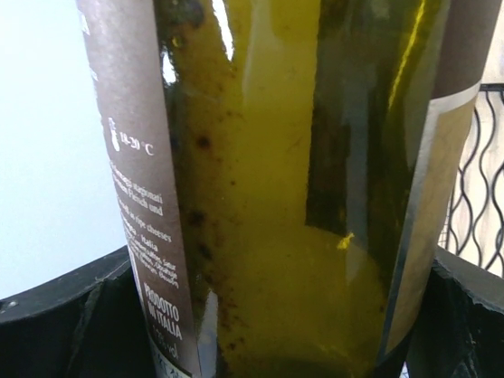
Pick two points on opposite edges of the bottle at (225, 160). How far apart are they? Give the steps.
Actual span ≈ 5.0 cm
Endpoints: (110, 160), (428, 160)
Apparent span = 428 - 110 = 318 px
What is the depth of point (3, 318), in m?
0.062
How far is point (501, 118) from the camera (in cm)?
48.5
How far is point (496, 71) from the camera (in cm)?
49.2
